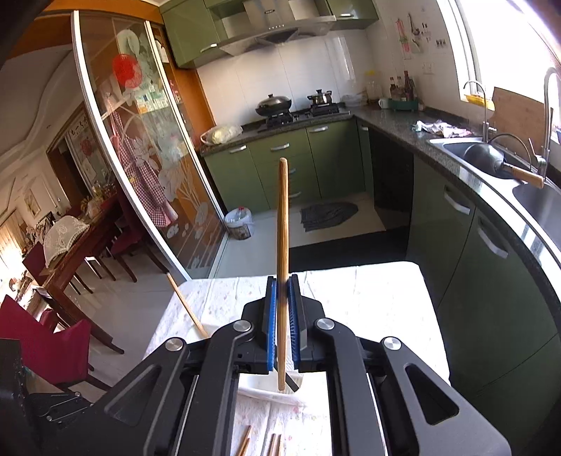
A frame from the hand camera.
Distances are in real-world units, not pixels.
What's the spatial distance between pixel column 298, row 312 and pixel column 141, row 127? 1.394 meters
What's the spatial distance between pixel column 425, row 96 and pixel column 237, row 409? 1.875 meters
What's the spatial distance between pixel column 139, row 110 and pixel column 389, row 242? 1.849 meters
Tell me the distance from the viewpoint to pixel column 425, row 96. 1.056 meters
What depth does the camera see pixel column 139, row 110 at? 0.968 meters
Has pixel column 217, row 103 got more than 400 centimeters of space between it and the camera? no
